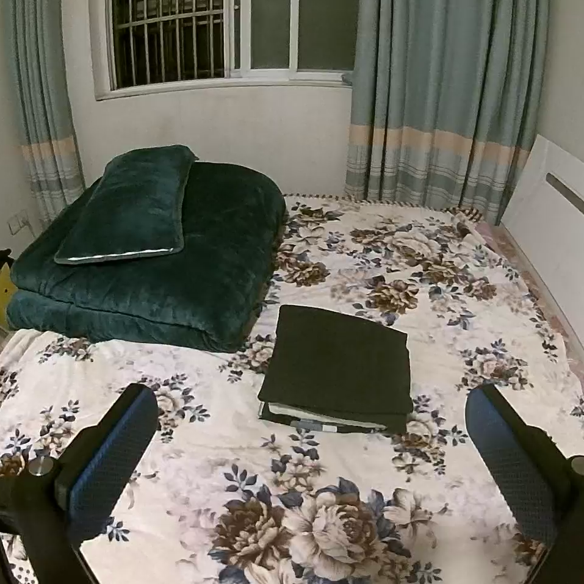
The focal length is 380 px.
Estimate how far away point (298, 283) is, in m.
0.90
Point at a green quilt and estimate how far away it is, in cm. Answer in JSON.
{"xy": [161, 259], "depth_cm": 77.1}
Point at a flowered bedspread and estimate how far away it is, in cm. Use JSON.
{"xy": [326, 528], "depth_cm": 45.0}
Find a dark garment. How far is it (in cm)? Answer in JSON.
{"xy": [338, 369], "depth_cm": 60.7}
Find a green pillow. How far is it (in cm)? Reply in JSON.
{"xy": [130, 204], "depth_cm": 84.6}
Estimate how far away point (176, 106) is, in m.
1.28
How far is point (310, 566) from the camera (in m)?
0.40
